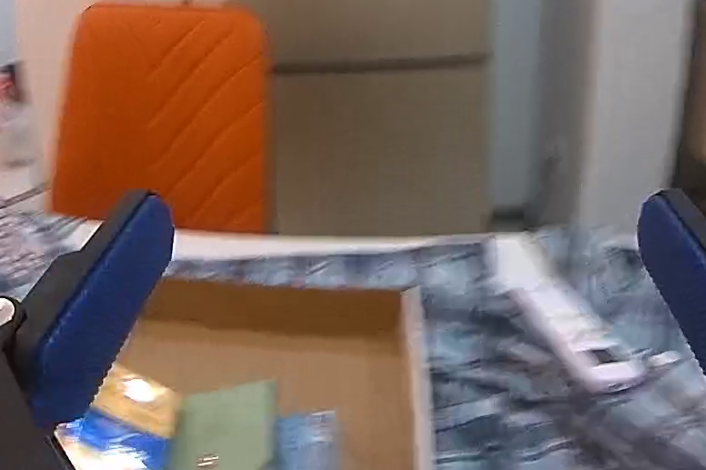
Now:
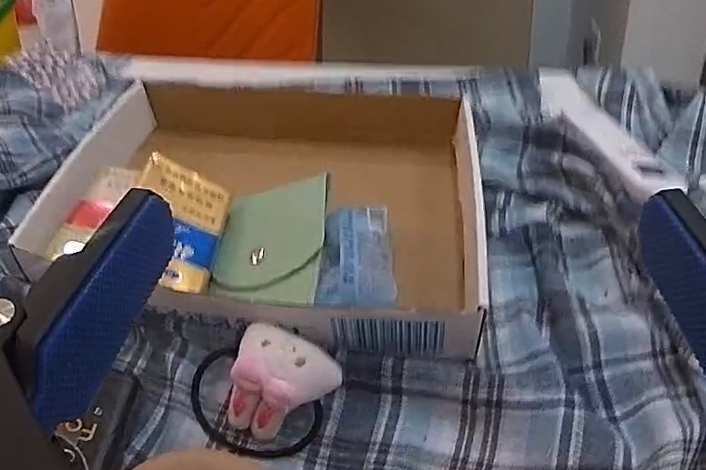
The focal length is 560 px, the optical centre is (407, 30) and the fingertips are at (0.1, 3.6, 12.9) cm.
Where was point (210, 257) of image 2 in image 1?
[163, 460]
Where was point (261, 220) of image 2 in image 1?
[210, 425]
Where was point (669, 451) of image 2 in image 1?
out of view
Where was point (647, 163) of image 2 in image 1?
[600, 346]
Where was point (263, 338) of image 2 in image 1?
out of view
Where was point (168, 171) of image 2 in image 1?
[117, 377]
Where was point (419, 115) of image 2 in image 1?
[366, 307]
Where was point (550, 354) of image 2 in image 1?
out of view
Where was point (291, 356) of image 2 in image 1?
out of view
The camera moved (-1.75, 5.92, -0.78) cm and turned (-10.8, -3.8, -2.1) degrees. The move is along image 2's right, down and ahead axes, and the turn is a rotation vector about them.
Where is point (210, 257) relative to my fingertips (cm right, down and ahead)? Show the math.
In image 1: (163, 460)
Lens distortion: too large to triangulate
Estimated depth ≈ 25.7 cm
Right of the camera ≈ -10.1 cm
Down from the camera ≈ 11.7 cm
From the fingertips = (right, down, depth) - fingertips = (-10.1, 11.7, 25.7) - (0.1, 3.6, 12.9) = (-10.2, 8.1, 12.8) cm
Between the fingers? no
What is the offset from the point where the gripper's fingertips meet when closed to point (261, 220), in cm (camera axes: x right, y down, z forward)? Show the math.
In image 1: (210, 425)
Lens distortion: too large to triangulate
Estimated depth ≈ 28.5 cm
Right of the camera ≈ -7.9 cm
Down from the camera ≈ 10.4 cm
From the fingertips = (right, down, depth) - fingertips = (-7.9, 10.4, 28.5) - (0.1, 3.6, 12.9) = (-8.0, 6.8, 15.6) cm
Between the fingers? no
